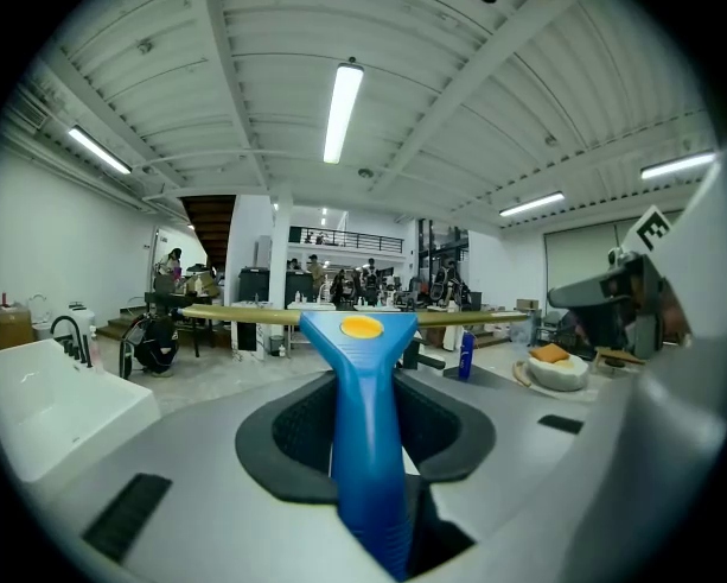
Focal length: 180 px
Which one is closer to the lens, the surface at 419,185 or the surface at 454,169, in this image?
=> The surface at 454,169
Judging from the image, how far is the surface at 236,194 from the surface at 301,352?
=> About 2.93 m
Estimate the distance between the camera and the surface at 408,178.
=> About 2.58 m
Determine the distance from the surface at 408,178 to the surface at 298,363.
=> About 3.30 m
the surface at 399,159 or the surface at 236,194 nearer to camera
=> The surface at 399,159
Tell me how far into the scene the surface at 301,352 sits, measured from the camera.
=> About 2.74 m
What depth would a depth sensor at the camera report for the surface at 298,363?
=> About 2.32 m
